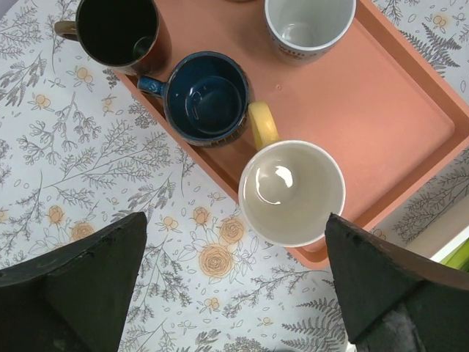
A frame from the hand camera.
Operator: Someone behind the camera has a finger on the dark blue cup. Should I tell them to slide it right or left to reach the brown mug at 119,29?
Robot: Left.
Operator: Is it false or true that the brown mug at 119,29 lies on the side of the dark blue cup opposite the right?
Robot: True.
